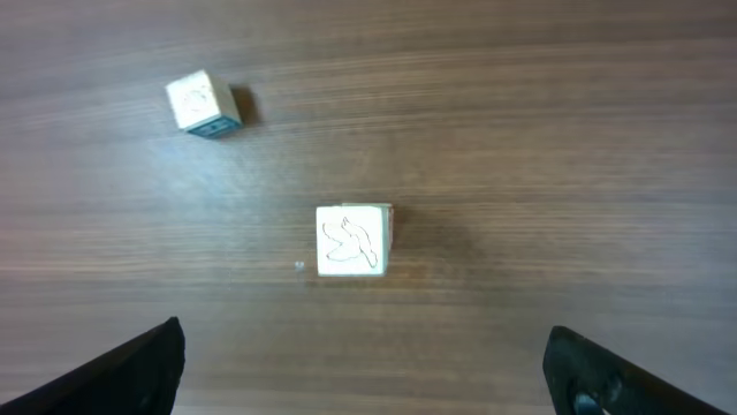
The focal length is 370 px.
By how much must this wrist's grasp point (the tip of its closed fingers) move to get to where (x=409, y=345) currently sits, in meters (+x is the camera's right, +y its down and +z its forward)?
(0.030, 0.060, 0.160)

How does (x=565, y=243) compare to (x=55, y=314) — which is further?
(x=55, y=314)

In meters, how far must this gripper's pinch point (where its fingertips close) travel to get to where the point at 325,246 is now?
0.08

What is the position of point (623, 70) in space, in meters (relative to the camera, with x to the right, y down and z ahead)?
(0.165, -0.087, 0.236)

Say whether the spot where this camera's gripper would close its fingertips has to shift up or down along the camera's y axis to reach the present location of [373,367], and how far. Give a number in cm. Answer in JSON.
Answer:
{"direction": "down", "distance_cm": 7.6}

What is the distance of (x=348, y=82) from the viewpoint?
0.850 feet

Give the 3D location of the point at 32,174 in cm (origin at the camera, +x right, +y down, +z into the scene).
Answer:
(-26.1, -2.5, 29.1)

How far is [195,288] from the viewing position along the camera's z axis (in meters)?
0.27

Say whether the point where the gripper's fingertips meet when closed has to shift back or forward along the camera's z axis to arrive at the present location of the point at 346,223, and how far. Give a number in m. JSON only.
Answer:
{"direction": "forward", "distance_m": 0.070}

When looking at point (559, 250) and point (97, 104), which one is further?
point (97, 104)

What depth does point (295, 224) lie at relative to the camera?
0.26 m

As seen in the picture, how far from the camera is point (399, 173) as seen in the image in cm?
25.5

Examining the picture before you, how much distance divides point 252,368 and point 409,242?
14.5cm

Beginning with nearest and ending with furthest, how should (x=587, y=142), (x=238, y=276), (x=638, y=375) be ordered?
(x=638, y=375) < (x=587, y=142) < (x=238, y=276)

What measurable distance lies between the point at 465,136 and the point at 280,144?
128 millimetres

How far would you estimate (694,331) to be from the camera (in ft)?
0.76

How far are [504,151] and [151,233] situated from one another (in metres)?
0.26

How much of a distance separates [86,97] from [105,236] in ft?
0.35

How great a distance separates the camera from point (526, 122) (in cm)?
24.4

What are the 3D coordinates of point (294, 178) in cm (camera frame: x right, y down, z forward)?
(-5.0, -2.0, 26.4)

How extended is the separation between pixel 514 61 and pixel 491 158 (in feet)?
0.21

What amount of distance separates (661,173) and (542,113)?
0.269 ft

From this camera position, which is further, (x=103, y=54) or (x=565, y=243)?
(x=103, y=54)

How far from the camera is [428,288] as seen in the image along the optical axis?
0.25m

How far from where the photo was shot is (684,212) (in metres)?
0.23

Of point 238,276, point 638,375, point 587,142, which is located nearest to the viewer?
point 638,375

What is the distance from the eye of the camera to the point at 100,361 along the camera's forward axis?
0.07 m
